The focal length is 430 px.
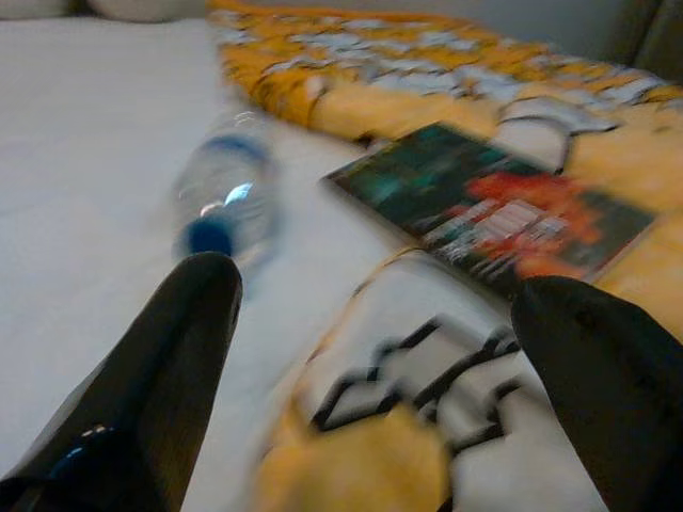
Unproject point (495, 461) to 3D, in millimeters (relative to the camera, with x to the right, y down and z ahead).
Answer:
(70, 94, 196)

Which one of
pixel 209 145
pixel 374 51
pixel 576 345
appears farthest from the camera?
pixel 374 51

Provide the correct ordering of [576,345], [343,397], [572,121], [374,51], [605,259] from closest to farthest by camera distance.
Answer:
[576,345]
[343,397]
[605,259]
[572,121]
[374,51]

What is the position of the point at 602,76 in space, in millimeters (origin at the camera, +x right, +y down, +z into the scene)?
(457, -308, 756)

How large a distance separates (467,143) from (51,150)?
398mm

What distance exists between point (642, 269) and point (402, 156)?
0.207 metres

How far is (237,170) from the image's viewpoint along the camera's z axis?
293 mm

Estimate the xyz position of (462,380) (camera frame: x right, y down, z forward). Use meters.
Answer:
(0.061, 0.064, 0.217)

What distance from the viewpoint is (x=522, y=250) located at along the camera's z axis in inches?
11.08

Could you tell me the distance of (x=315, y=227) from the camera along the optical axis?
0.329 meters

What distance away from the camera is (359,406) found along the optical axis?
20.1cm

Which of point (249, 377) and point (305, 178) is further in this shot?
point (305, 178)

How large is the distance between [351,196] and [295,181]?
6.5 centimetres

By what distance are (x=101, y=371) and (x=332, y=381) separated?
158 millimetres

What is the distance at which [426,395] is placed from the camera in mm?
209

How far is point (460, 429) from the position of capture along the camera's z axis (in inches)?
7.98

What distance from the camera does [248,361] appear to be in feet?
0.763

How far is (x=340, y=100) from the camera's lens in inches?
18.85

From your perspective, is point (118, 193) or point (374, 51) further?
point (374, 51)

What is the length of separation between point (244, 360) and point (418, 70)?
2.074ft

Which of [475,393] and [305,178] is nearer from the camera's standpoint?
[475,393]

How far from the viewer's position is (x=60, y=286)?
0.880 ft

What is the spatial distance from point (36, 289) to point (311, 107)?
33.0 centimetres
